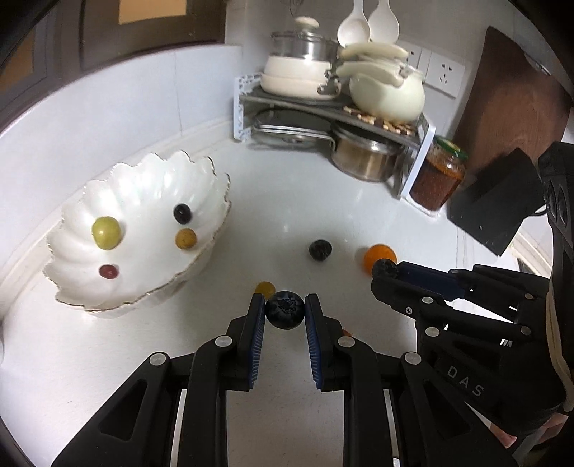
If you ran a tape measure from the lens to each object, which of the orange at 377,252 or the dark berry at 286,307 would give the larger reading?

The orange

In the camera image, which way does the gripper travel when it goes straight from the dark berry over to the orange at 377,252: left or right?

Right

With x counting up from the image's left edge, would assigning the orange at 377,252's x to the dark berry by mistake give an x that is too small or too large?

Too large

